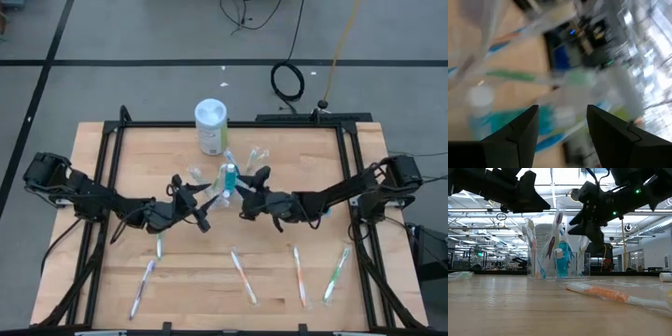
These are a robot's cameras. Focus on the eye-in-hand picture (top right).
**What's the camera's distance to pixel x=622, y=156?
Options: 152 mm | 67 mm | 101 mm | 44 mm**
67 mm

**Between pixel x=492, y=73 and the tube at x=482, y=100, which is nearer the lens?
Options: pixel x=492, y=73 | the tube at x=482, y=100**
pixel x=492, y=73

**How far off is pixel x=522, y=136 from whoever took this picture?
Options: 63 mm | 33 mm | 237 mm | 122 mm**
63 mm

**Say whether pixel x=507, y=8 is located less than 600 mm from the camera that shot this.
Options: No | Yes**
Yes

**Depth to pixel x=598, y=149, please.
Options: 59 mm | 89 mm**
89 mm

